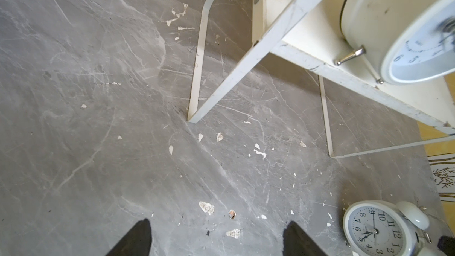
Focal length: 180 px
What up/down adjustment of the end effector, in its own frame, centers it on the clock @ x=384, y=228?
0.168 m down
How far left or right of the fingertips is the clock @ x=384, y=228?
0.261 m right
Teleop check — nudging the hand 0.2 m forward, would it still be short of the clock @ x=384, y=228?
Nope
